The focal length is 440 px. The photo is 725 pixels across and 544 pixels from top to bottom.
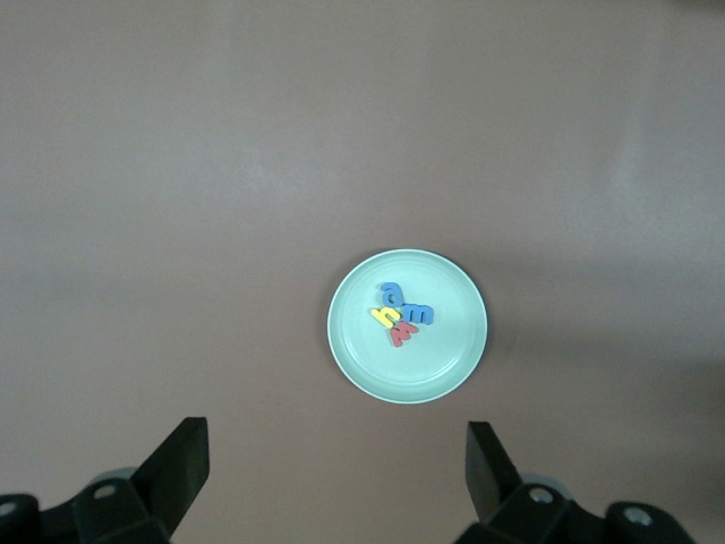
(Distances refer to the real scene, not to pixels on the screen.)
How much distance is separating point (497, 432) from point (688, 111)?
0.466 metres

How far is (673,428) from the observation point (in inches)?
22.66

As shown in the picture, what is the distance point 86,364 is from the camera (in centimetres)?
61.5

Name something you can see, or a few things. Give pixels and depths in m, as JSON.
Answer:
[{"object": "pale mint-green plate", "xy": [453, 363], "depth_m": 0.572}]

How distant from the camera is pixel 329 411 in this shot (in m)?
0.603

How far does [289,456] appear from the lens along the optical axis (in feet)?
2.017

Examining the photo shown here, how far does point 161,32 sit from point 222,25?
0.080 meters

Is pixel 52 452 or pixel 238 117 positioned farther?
pixel 52 452

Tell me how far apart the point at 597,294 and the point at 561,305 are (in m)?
0.047

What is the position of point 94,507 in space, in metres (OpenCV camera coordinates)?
(-0.061, 0.052, 0.098)

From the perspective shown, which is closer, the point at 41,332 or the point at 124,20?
the point at 124,20

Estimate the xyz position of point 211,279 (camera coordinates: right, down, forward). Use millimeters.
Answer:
(-208, 4, 588)

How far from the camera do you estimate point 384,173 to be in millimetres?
557

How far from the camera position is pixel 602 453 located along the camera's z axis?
58.6 cm

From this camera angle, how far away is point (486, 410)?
1.932 ft

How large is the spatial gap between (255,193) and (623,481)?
62.5cm

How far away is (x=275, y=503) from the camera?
2.052ft

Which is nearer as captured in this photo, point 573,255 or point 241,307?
point 573,255
